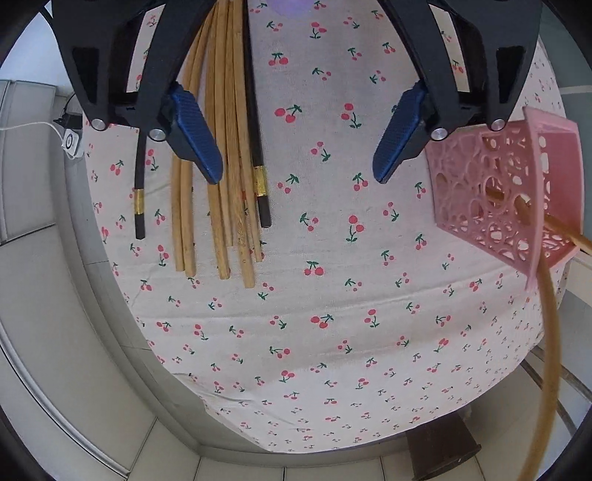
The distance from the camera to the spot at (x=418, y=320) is 170 millimetres.
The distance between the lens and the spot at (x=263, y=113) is 135 millimetres.
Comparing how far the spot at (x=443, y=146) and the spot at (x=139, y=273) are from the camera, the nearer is the spot at (x=443, y=146).
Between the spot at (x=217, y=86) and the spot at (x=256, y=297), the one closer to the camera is the spot at (x=217, y=86).
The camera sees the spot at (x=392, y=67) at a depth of 121 millimetres.
